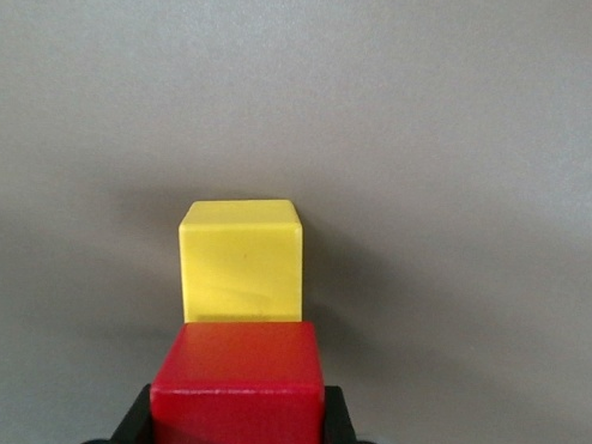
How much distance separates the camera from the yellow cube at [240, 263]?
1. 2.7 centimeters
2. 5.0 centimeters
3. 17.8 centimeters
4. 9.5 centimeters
3
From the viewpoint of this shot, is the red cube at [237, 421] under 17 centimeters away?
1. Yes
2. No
1
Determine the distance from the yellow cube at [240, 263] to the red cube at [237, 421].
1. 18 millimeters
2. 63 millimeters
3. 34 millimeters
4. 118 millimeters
2
